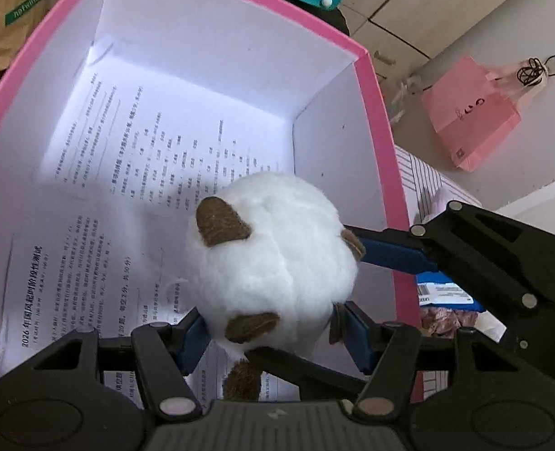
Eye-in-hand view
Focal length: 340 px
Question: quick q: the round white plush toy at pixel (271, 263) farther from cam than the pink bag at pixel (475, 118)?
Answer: No

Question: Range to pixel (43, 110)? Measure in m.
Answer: About 0.144 metres

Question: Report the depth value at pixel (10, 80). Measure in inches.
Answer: About 3.4 inches

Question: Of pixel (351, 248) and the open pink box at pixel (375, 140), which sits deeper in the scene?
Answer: The open pink box at pixel (375, 140)

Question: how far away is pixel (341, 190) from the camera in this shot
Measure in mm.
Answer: About 226 millimetres

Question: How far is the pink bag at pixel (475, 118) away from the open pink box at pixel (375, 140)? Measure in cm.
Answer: About 85.7 centimetres

